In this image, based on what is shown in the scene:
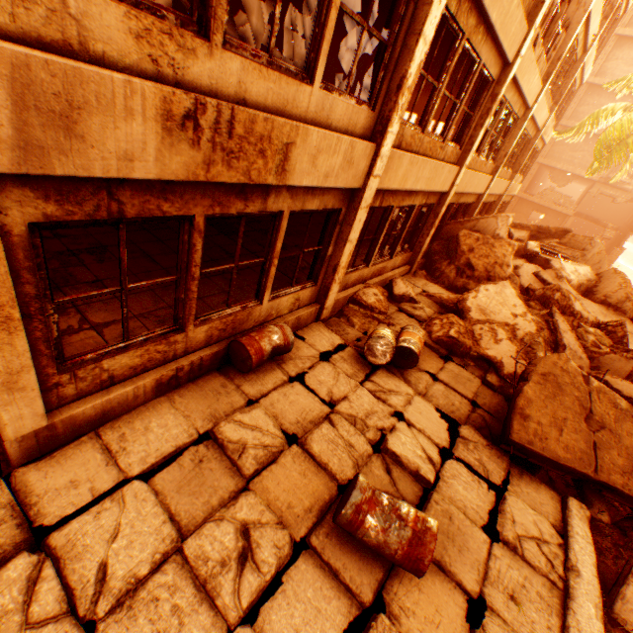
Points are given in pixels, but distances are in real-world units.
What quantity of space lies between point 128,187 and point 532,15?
9608mm

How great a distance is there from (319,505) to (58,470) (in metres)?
2.73

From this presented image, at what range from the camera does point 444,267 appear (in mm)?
10570

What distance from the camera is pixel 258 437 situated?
4.01 meters

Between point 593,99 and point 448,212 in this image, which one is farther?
point 593,99

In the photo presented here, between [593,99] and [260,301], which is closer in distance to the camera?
[260,301]

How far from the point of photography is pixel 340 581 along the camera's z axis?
3086mm

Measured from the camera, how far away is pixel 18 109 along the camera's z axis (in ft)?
6.14

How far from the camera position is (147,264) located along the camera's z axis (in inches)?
236

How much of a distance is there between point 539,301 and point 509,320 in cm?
202

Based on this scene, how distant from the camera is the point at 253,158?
132 inches

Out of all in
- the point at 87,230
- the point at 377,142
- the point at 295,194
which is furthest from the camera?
the point at 87,230

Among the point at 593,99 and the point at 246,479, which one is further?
the point at 593,99

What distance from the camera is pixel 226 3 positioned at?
2555 millimetres

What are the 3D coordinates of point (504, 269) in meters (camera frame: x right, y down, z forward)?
(5.86, -1.46, 9.85)

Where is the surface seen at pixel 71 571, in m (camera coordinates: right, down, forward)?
(-2.01, 2.09, 2.60)

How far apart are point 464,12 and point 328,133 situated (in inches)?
141

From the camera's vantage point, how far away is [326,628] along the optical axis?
2785 mm

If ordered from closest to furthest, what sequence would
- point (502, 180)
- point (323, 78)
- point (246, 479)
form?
1. point (246, 479)
2. point (323, 78)
3. point (502, 180)

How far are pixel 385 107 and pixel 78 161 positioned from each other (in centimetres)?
425

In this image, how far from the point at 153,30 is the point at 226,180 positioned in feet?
3.94

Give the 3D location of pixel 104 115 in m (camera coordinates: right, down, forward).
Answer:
(-1.47, -1.39, 2.19)

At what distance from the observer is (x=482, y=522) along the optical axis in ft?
13.3
